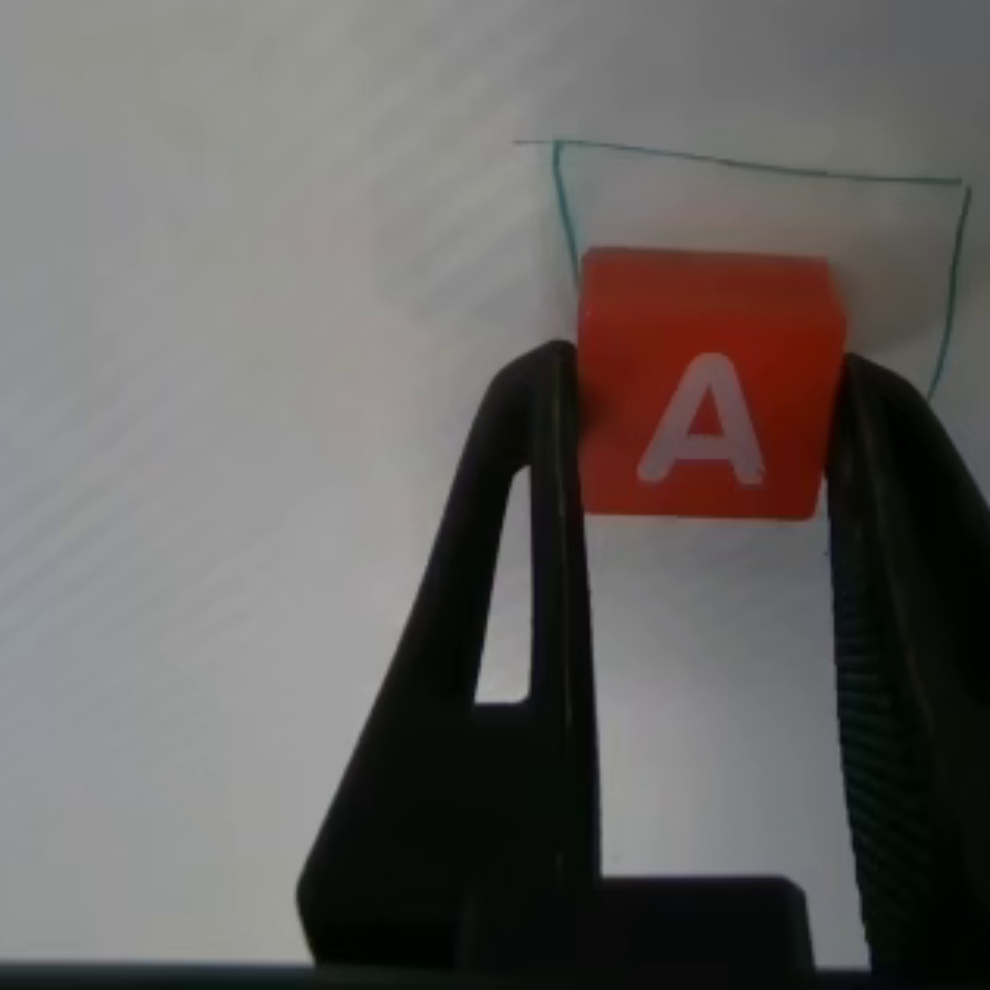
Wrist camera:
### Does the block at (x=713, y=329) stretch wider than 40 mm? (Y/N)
N

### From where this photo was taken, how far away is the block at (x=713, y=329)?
approx. 11.3 cm

